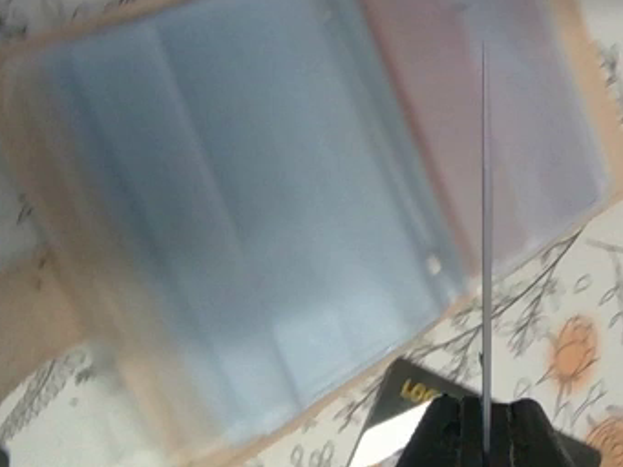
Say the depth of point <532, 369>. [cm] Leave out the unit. 23.3
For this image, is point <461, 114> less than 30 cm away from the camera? Yes
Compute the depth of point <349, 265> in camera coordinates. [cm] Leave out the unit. 20.4
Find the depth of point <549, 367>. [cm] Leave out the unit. 23.6
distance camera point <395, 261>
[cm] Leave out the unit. 21.0
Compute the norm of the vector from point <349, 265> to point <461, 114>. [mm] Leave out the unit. 54
